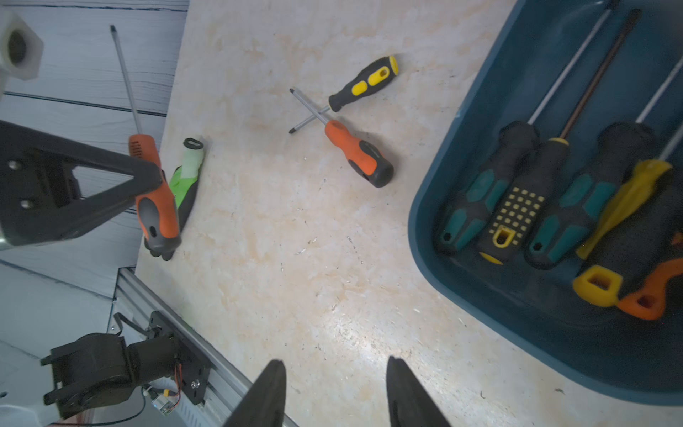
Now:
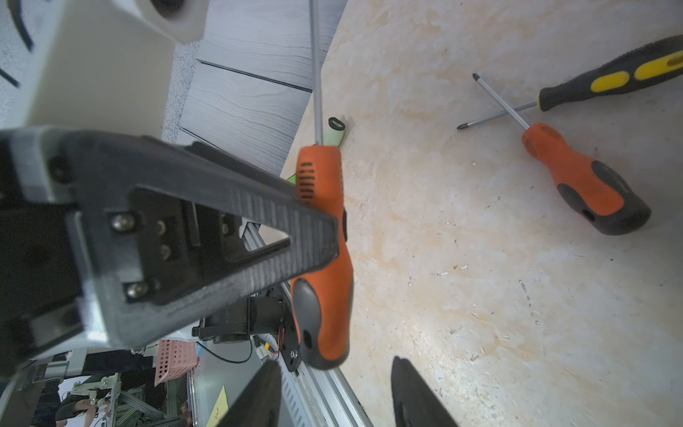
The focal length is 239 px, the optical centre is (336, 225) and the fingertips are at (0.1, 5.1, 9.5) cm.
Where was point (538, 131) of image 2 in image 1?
[331, 126]
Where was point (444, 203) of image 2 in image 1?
[292, 194]
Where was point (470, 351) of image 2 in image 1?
[330, 303]
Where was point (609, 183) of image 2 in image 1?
[368, 153]
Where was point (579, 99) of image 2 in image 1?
[351, 101]
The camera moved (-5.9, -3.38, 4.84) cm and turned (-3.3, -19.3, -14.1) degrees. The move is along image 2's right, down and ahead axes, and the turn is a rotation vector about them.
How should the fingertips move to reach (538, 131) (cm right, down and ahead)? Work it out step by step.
In image 1: (331, 126)
Lens distortion: small
With the camera's turn undone = (331, 126) rotated by (3.3, 19.3, 14.1) degrees = (444, 114)
Shift in x = 444 − 538 = -94 px
Pixels from centre = 444 − 336 = 108 px
Depth = (focal length × move right − pixels from centre × move ahead) / shift = (239 × (-5.9) − 108 × 4.84) / (-94) = (-1410.1 − 522.72) / (-94) = -1932.82 / (-94) = 20.6 cm
Right of the camera ≈ 17.4 cm
Down from the camera ≈ -7.6 cm
From the fingertips = (right, down, depth) − fingertips = (17.4, -7.6, 20.6) − (0.1, 5.1, 9.5) = (17.3, -12.7, 11.1) cm
If I closed now, would that point be between the fingertips? no
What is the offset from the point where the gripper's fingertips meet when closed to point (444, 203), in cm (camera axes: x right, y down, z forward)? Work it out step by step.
In image 1: (292, 194)
Lens distortion: small
With the camera's turn undone = (292, 194) rotated by (3.3, 19.3, 14.1) degrees = (383, 180)
Shift in x = 383 − 444 = -61 px
Pixels from centre = 383 − 336 = 47 px
Depth = (focal length × move right − pixels from centre × move ahead) / shift = (239 × (-5.9) − 47 × 4.84) / (-61) = (-1410.1 − 227.48) / (-61) = -1637.58 / (-61) = 26.8 cm
Right of the camera ≈ 12.1 cm
Down from the camera ≈ -2.3 cm
From the fingertips = (right, down, depth) − fingertips = (12.1, -2.3, 26.8) − (0.1, 5.1, 9.5) = (12.0, -7.4, 17.3) cm
If I closed now, would that point be between the fingertips? no
